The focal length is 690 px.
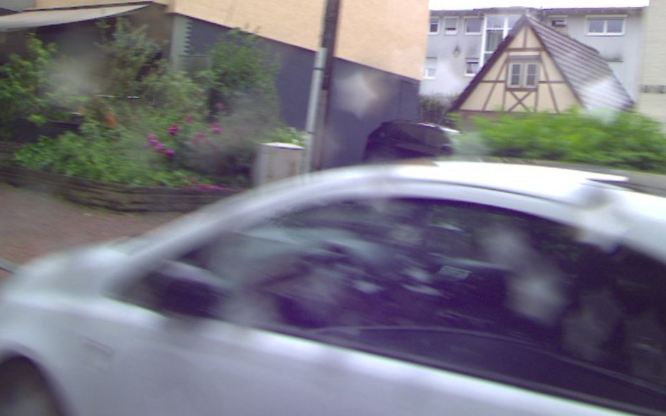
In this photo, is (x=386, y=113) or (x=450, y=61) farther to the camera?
(x=450, y=61)

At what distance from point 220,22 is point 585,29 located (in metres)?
26.7

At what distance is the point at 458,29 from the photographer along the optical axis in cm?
4039

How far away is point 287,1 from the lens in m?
17.1

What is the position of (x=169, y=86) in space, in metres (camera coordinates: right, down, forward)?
(-2.91, -2.12, 12.68)

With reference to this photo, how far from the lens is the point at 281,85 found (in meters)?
17.4

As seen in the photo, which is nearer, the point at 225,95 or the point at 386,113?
the point at 225,95

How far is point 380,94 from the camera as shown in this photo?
20.7 metres

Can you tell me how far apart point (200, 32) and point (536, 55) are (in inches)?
513

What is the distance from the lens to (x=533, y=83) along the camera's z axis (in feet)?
89.8

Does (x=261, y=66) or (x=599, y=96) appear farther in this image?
(x=599, y=96)

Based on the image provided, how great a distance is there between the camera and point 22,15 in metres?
17.1

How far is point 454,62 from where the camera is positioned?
40563mm

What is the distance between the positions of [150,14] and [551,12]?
27983 millimetres

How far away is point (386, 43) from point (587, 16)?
20.5 m

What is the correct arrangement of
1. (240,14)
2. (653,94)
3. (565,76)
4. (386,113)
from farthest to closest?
1. (565,76)
2. (386,113)
3. (240,14)
4. (653,94)

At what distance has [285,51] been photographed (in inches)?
685

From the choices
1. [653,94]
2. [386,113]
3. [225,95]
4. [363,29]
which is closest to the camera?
[653,94]

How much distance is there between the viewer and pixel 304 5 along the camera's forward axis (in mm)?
17595

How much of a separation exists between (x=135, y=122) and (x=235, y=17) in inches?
201

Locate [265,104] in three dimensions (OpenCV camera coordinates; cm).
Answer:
(-136, -208, 1434)

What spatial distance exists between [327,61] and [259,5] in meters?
5.66

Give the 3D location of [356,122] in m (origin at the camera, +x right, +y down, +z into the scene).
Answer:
(0.69, -2.40, 19.89)
